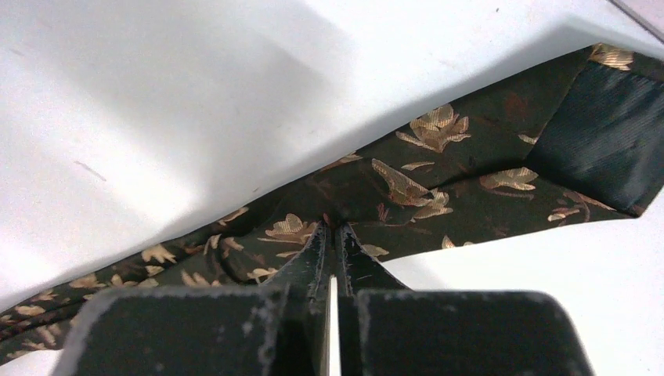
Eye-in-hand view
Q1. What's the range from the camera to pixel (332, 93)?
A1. ~0.170 m

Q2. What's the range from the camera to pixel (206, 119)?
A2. ~0.196 m

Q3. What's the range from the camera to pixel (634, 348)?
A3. ~0.187 m

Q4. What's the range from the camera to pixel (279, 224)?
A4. ~0.198 m

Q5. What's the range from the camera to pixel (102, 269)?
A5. ~0.275 m

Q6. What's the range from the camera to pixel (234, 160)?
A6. ~0.203 m

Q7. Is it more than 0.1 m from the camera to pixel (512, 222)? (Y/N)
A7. Y

